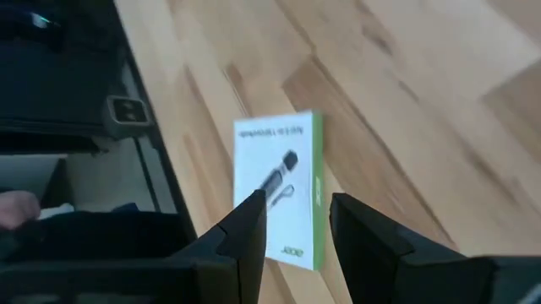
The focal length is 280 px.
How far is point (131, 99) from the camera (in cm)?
36.4
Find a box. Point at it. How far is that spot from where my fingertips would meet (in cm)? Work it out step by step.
Where the fingertips would meet: pixel (302, 199), depth: about 10.9 cm
Box: pixel (279, 149), depth: about 22.1 cm
Forward = object depth - fingertip depth = 22.1 - 10.9 = 11.2 cm
Right of the fingertips: about -0.8 cm
Down from the fingertips: about -2.1 cm
Distance = sqrt(forward^2 + right^2 + down^2) = sqrt(11.2^2 + (-0.8)^2 + (-2.1)^2) = 11.4 cm
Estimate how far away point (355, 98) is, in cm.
19.7
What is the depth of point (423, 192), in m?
0.168
